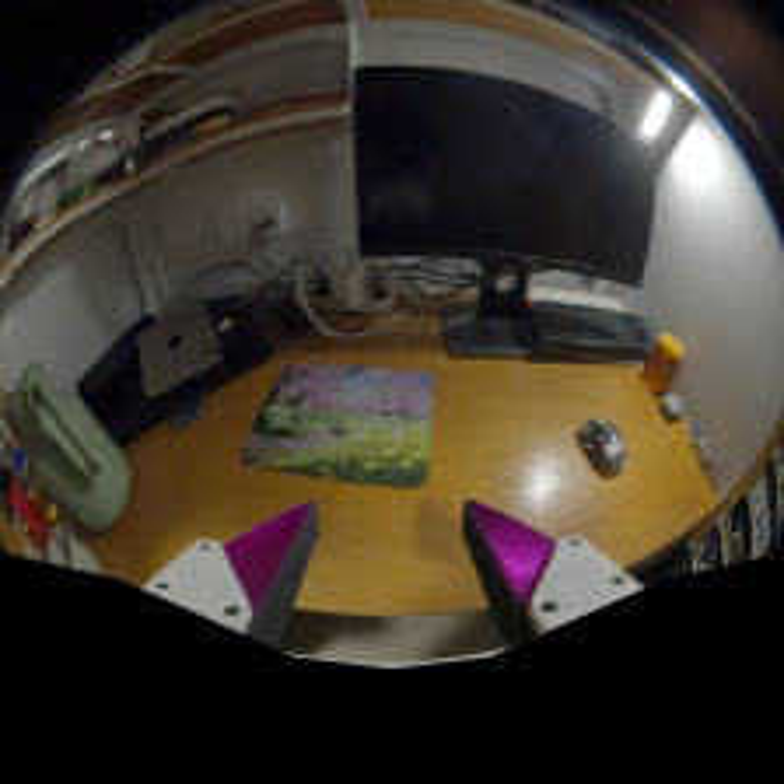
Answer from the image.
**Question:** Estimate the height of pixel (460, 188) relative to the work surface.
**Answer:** 29.5 centimeters

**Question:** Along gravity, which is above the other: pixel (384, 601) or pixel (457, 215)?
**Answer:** pixel (457, 215)

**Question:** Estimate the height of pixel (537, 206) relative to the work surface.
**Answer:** 28.4 centimeters

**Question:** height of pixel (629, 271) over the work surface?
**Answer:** 20.9 centimeters

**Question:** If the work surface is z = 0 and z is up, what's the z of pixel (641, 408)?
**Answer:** 0.0 centimeters

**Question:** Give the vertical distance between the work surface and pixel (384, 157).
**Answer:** 34.1 centimeters

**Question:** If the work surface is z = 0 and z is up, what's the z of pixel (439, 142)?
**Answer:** 36.9 centimeters

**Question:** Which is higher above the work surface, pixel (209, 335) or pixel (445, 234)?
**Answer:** pixel (445, 234)

